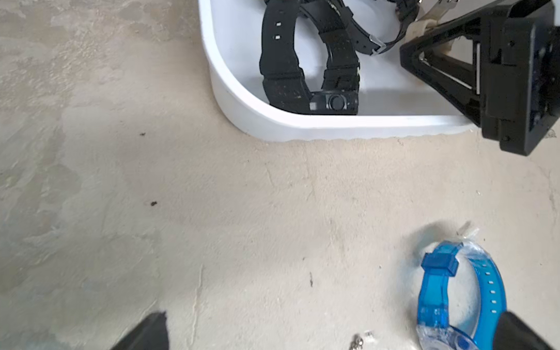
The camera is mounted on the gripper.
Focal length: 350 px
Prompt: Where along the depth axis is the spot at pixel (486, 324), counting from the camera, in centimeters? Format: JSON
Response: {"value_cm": 23.2}

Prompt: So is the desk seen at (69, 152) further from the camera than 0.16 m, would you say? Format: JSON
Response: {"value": true}

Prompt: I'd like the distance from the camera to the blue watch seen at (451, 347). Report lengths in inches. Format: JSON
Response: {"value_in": 7.9}

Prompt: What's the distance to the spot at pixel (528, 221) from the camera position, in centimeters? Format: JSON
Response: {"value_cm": 27.6}

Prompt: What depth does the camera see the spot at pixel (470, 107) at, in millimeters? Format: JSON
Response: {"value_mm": 189}

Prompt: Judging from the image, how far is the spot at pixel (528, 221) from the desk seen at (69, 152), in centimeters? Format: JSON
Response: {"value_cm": 33.5}

